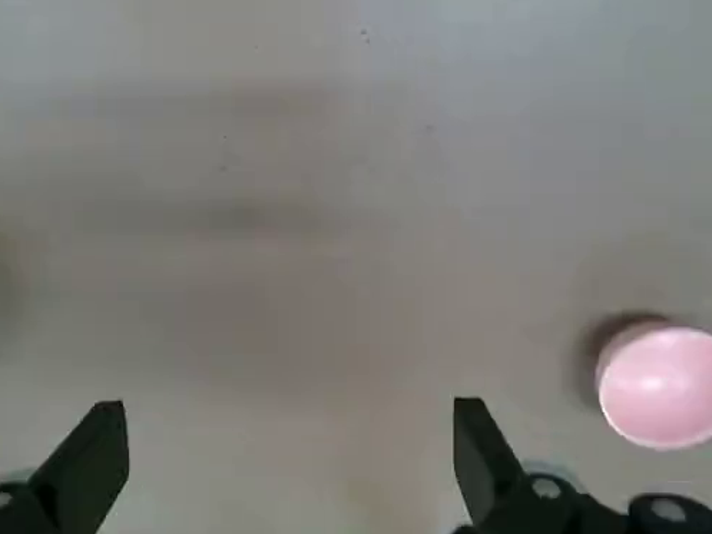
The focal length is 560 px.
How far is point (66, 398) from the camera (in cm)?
61.4
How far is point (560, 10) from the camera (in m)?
0.45
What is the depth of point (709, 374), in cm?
48.7
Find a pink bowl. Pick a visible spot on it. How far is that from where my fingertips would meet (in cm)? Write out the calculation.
Where the fingertips would meet: at (295, 402), depth ≈ 15.6 cm
Pink bowl: at (671, 387), depth ≈ 50.0 cm
Ahead = object depth - fingertip depth = 50.0 - 15.6 = 34.4 cm
Right of the fingertips ≈ 32.3 cm
Down from the fingertips ≈ 10.8 cm
Total distance = √(ahead² + right² + down²) = √(34.4² + 32.3² + 10.8²) = 48.4 cm
